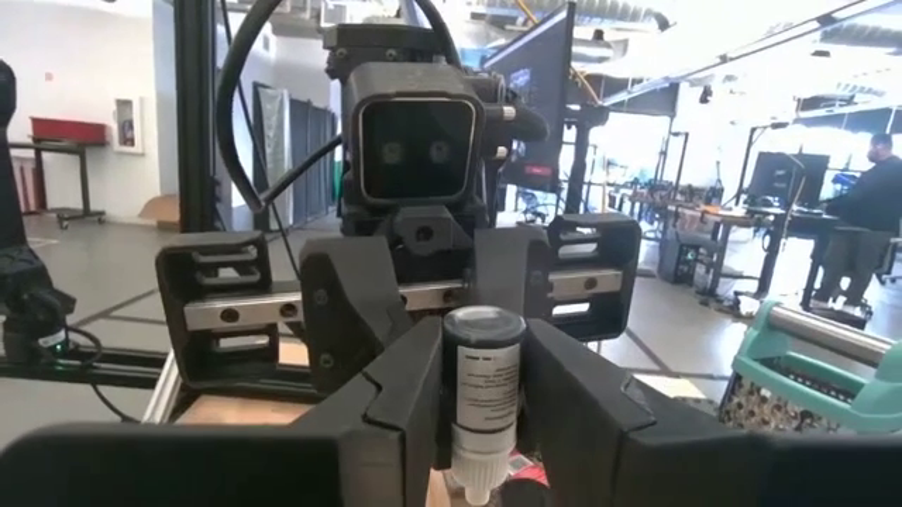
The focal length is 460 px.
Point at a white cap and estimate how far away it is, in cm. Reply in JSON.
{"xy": [481, 449], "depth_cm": 9.9}
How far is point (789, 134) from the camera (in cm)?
453.4
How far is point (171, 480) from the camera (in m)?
0.034
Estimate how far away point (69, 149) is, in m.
4.715
